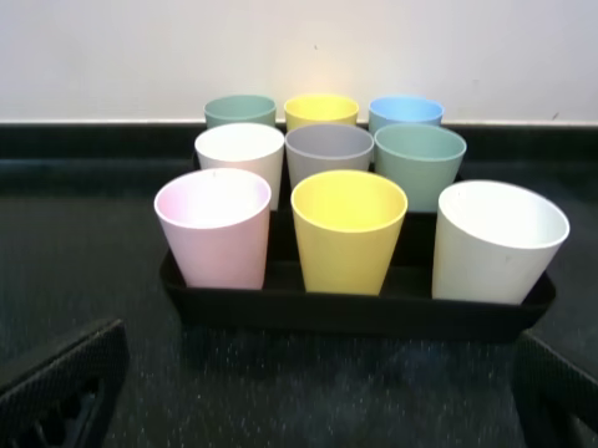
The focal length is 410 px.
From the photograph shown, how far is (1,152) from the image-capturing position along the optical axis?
1.720ft

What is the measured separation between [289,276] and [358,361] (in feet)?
0.312

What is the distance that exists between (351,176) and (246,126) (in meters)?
0.139

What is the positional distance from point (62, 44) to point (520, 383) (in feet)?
1.819

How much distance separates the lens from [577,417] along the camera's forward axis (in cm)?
7.5

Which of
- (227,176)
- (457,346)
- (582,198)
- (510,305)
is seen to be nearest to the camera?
(510,305)

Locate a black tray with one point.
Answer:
(343, 310)

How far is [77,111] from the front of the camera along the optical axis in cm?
50.9

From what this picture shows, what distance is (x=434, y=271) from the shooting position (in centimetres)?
29.2

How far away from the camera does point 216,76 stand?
47.6cm

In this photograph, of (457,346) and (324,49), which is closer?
(457,346)

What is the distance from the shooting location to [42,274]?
34.5cm

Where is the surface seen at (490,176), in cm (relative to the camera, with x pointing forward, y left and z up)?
(46.8, -22.2, 5.6)

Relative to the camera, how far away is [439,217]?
267mm

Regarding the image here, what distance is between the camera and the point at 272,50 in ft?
1.495

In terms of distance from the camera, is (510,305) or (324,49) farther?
(324,49)

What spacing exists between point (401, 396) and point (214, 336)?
0.132 m

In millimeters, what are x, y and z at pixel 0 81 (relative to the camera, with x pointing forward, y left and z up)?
(494, 369, 176)
